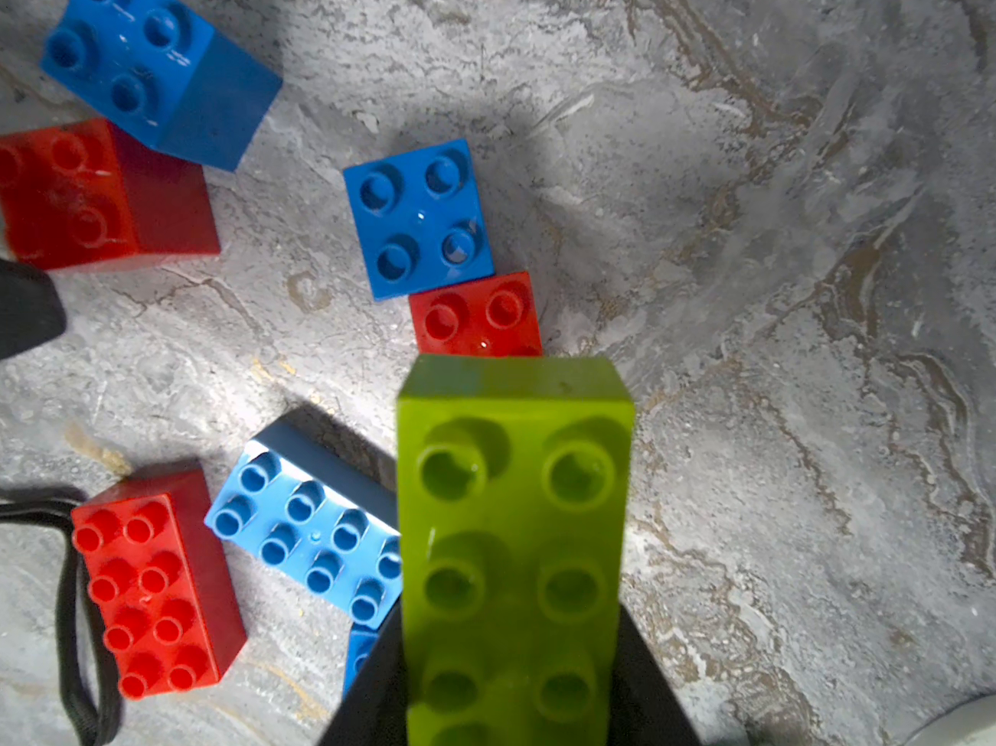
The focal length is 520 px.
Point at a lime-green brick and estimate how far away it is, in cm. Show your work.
Location: (514, 428)
Edges: (404, 576), (617, 580)
Size in pixels = √((617 - 404)² + (580 - 576)²) = 213 px
Real size ≈ 3.0 cm
Depth = focal length × real size / size in pixels = 520 × 3.0 / 213 = 7.3 cm
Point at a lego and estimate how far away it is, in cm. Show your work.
Location: (142, 59)
Edges: (116, 123), (197, 15)
Size in pixels = √((197 - 116)² + (123 - 15)²) = 135 px
Real size ≈ 3.1 cm
Depth = focal length × real size / size in pixels = 520 × 3.1 / 135 = 11.9 cm
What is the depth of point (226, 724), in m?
0.194
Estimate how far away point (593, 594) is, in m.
0.072
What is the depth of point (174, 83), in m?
0.123
